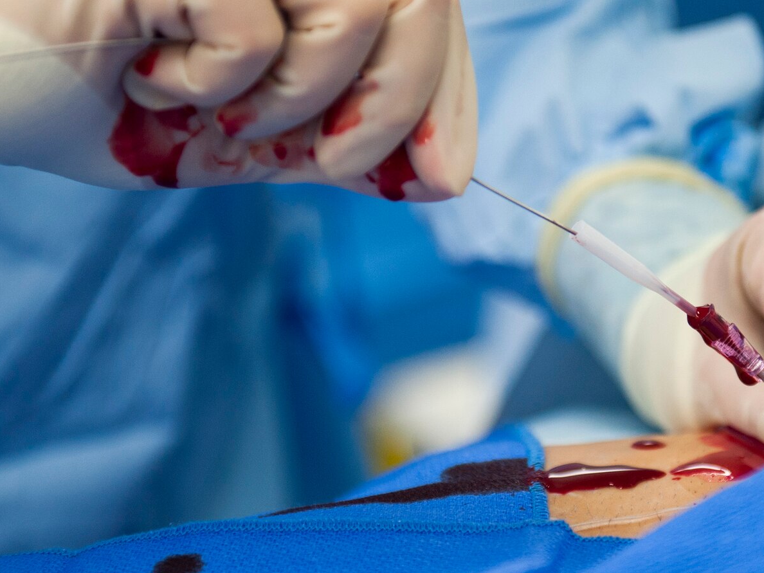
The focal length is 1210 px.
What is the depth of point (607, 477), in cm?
34.7
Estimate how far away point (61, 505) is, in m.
0.39
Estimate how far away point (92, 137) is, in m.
0.30
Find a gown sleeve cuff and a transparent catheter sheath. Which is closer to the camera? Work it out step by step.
Gown sleeve cuff: pixel (635, 224), depth ≈ 45.7 cm
Transparent catheter sheath: pixel (694, 314), depth ≈ 34.5 cm
Compare the depths: 34.5 < 45.7
Closer: transparent catheter sheath
